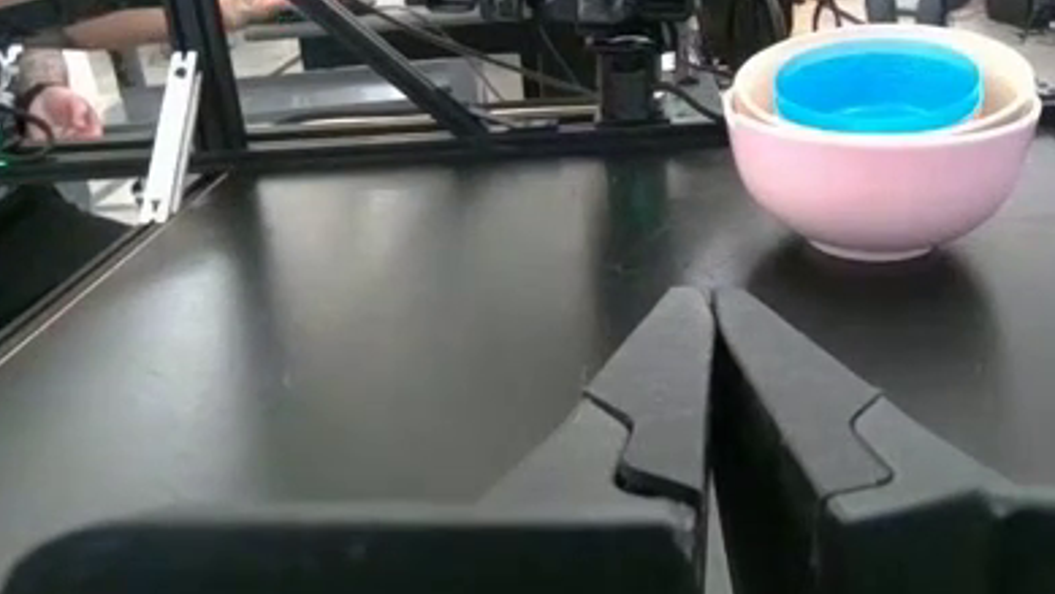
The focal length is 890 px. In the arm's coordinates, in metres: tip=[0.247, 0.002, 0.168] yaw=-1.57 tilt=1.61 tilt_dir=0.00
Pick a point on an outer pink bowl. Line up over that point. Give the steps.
Outer pink bowl: pixel (877, 174)
Spot straight below the gripper: below the picture
Error right in the picture ≈ 0.121 m
Error up in the picture ≈ 0.336 m
Picture right, in the arm's axes = (cos(yaw), sin(yaw)) = (cos(-1.57), sin(-1.57)) = (0.001, -1.000)
Picture up, in the arm's axes = (-sin(yaw), cos(yaw)) = (1.000, 0.001)
Move = error right · picture right + error up · picture up = 0.121 · (0.001, -1.000) + 0.336 · (1.000, 0.001) = (0.336, -0.121) m
New position = tip + move = (0.247, 0.002) + (0.336, -0.121) = (0.583, -0.119) m
Distance to move = √(0.336² + (-0.121)²) = 0.357 m
Already lined up (within 0.02 m)? 0.357 ≥ 0.02, so no
